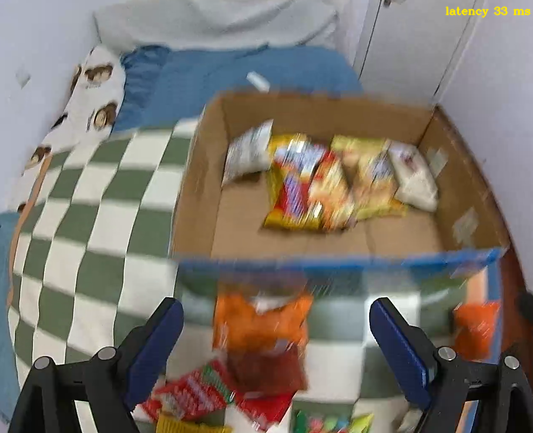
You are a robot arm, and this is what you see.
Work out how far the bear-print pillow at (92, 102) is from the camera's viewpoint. 908 millimetres
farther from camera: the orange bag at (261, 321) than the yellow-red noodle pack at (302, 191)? no
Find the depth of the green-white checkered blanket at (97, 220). 326 millimetres
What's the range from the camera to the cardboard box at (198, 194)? 269 millimetres
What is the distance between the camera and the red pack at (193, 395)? 234 millimetres
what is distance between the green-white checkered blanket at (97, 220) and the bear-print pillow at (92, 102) 963 millimetres
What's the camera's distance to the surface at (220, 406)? 232 millimetres
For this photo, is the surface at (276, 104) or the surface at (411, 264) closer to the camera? the surface at (411, 264)
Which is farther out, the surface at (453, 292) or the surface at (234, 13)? the surface at (234, 13)
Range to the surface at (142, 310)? 274 millimetres
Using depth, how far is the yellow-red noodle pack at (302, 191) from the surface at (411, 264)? 161 millimetres
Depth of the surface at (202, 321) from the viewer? 275 millimetres
